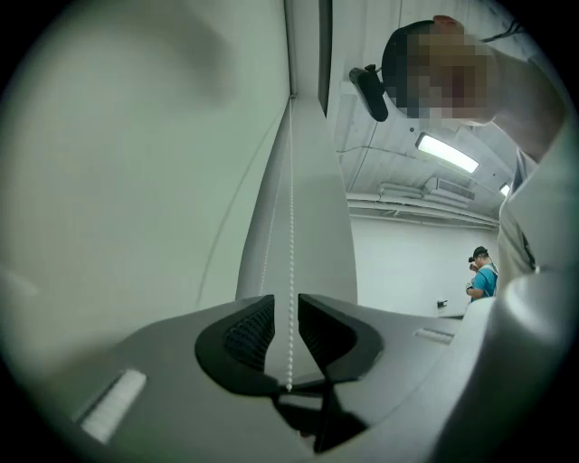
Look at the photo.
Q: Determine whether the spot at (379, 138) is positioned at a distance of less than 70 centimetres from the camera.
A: no
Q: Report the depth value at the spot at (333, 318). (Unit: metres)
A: about 0.067 metres
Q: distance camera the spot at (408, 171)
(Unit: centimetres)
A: about 151.6 centimetres
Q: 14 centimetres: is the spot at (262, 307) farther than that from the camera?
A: no
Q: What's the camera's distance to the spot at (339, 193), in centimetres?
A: about 31.8 centimetres
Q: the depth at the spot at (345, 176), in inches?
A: about 72.9 inches
